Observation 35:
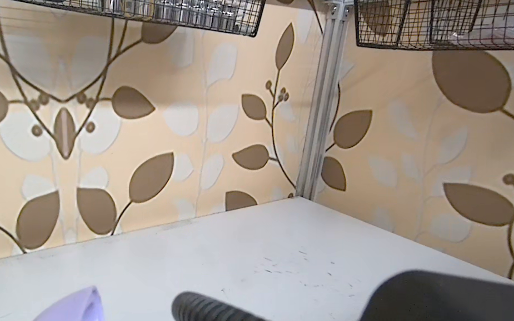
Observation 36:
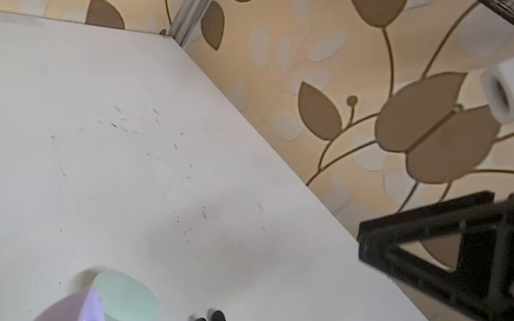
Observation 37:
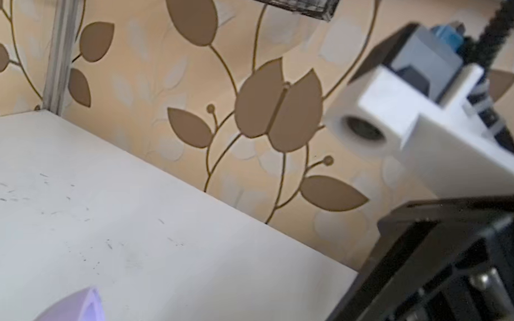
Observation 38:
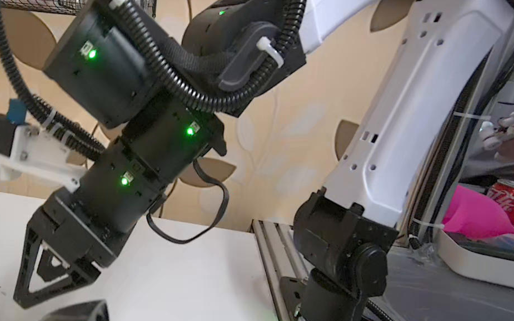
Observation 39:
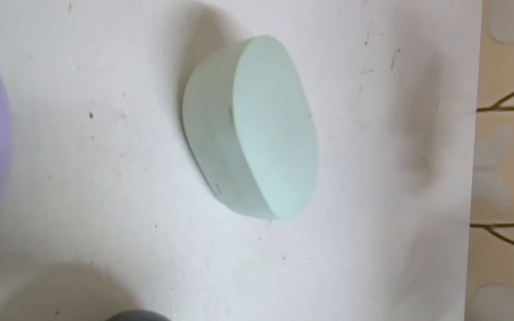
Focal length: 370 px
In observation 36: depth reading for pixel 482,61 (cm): 65.0
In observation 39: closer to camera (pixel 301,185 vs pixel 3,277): pixel 3,277
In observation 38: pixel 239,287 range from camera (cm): 51.0
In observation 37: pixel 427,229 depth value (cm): 21.0
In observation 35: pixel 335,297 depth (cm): 54.5
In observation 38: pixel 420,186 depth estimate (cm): 78.4
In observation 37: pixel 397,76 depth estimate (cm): 19.0
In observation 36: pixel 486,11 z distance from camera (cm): 64.7
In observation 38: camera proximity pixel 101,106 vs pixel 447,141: pixel 101,106
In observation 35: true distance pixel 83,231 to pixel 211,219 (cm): 25.7
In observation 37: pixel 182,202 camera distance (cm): 62.6
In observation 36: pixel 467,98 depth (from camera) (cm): 65.9
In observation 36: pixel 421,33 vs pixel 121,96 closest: pixel 121,96
